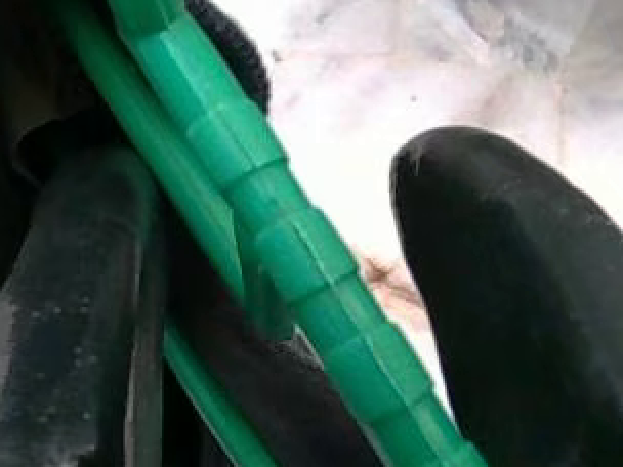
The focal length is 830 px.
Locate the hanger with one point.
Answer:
(251,189)

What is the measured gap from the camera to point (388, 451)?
67mm

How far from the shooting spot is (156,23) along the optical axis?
0.235 ft

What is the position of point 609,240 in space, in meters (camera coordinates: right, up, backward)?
(0.025, -0.001, -0.072)

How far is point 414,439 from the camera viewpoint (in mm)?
67

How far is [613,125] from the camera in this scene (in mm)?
1141

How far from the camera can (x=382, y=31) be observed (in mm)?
1292

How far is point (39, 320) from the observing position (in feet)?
0.195

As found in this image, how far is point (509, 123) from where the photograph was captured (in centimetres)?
115.4

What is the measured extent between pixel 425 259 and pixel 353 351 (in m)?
0.022

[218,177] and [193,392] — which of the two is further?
[193,392]

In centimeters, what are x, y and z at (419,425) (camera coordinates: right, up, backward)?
(0.8, -1.5, -6.7)

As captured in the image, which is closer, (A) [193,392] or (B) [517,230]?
(B) [517,230]

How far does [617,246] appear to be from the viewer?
71 mm

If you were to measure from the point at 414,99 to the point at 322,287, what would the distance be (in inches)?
45.39

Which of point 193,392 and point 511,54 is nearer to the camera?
point 193,392

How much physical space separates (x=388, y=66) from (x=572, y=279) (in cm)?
120.4

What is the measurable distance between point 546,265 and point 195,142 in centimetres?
3.1
